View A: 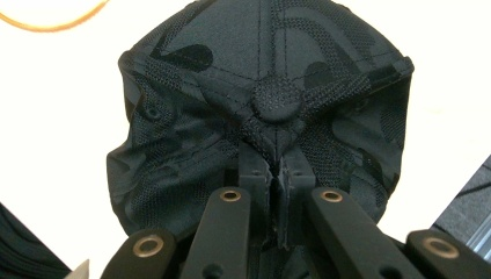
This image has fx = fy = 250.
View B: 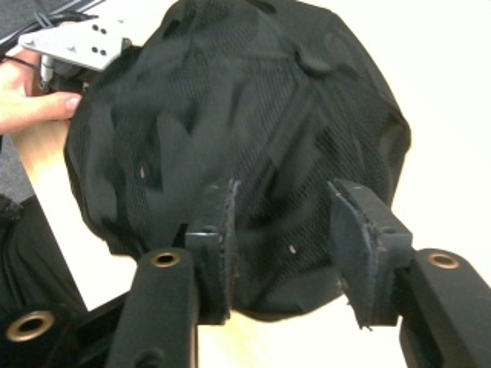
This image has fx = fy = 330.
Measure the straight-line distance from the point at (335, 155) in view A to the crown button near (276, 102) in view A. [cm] 4.0 centimeters
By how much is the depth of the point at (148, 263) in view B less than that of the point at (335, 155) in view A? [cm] 4.2 centimeters
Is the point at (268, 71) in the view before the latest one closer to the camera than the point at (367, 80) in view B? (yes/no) yes
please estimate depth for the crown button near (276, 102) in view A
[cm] 9.3 centimeters
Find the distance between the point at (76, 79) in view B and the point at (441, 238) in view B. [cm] 39.4 centimeters
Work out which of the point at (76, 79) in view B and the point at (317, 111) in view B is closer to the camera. the point at (317, 111) in view B
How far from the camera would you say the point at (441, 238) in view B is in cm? 35.0 centimeters
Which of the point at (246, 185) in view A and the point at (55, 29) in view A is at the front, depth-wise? the point at (246, 185) in view A
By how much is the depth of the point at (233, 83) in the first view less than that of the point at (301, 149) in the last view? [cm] 2.9 centimeters
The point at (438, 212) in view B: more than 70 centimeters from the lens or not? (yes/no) no
